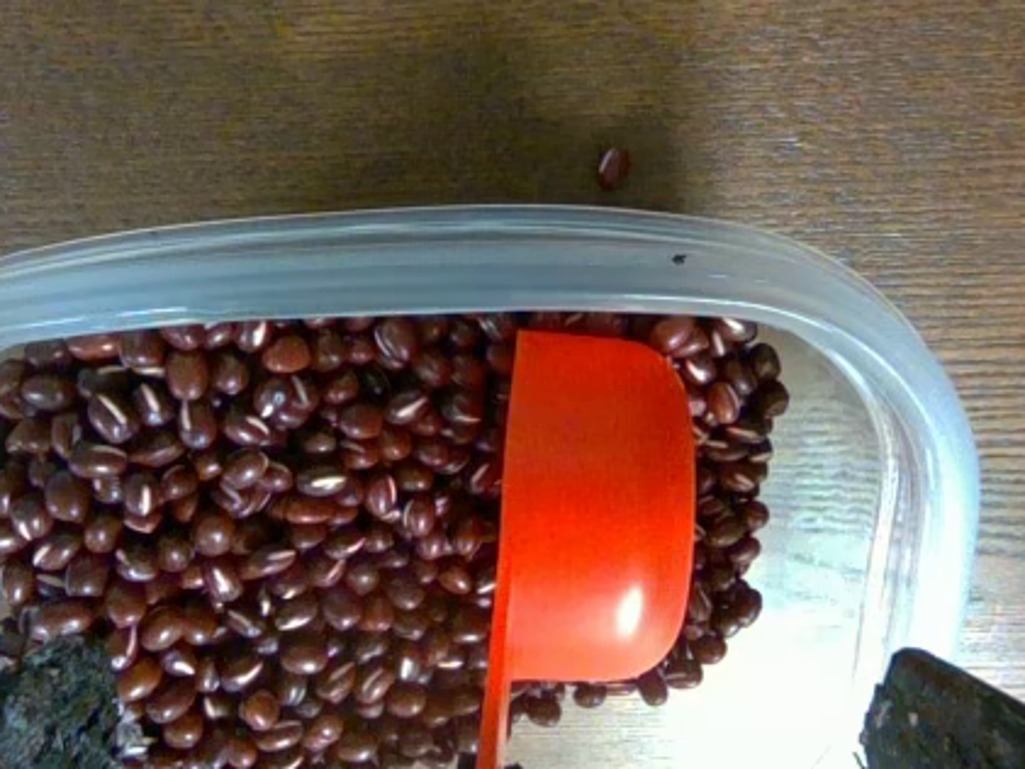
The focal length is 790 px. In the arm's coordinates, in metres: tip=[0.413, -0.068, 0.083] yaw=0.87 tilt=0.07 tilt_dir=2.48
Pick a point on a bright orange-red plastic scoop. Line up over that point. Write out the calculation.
Bright orange-red plastic scoop: at (600, 444)
Going straight down, the gripper lands at: (504, 589)
Gap right in the image ≈ 0.014 m
Gap up in the image ≈ 0.019 m
Image right, in the arm's axes = (cos(yaw), sin(yaw)) = (cos(0.87), sin(0.87)) = (0.645, 0.764)
Image up, in the arm's axes = (-sin(yaw), cos(yaw)) = (-0.764, 0.645)
Move = gap right × image right + gap up × image up = 0.014 × (0.645, 0.764) + 0.019 × (-0.764, 0.645) = (-0.005, 0.023) m
Goal = tip + move = (0.413, -0.068) + (-0.005, 0.023) = (0.408, -0.045) m
Distance to move = √((-0.005)² + 0.023²) = 0.024 m
Already lined up (within 0.02 m)? 0.024 ≥ 0.02, so no
